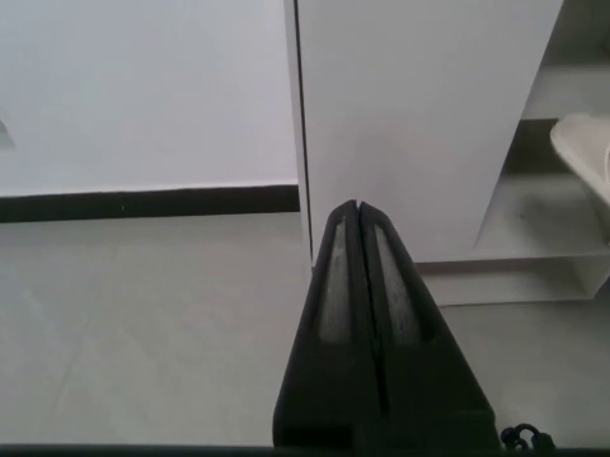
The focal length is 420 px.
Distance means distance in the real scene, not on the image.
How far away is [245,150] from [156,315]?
1.023ft

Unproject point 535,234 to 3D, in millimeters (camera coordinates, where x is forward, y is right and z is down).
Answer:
(598, 345, 9)

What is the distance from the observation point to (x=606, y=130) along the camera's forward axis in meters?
0.35

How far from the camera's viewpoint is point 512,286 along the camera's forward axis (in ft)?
2.23

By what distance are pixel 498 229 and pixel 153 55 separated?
0.57m

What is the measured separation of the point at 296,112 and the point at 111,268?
0.51 meters

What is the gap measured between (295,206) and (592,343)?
549mm

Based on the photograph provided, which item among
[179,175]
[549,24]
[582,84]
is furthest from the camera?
[179,175]

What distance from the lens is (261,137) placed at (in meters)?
0.70

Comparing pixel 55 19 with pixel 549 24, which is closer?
pixel 549 24

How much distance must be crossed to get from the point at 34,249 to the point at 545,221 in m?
0.88

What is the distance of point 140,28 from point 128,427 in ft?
1.83

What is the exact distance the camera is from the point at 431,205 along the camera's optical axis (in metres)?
0.49

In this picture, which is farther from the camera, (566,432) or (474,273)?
(474,273)

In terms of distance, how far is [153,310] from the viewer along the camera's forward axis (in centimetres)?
68.2

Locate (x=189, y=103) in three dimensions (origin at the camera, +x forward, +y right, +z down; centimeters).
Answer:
(65.6, -18.2, -19.7)

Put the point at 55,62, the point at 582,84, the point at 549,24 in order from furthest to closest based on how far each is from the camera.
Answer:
the point at 55,62, the point at 582,84, the point at 549,24

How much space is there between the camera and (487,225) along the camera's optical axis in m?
0.61

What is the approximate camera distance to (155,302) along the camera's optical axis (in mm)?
690

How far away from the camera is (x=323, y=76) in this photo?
1.238 ft

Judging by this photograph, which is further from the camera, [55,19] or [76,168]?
[76,168]

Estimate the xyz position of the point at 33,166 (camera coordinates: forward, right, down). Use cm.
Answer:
(73.3, -47.5, -10.8)

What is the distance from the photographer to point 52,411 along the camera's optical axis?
0.59 metres
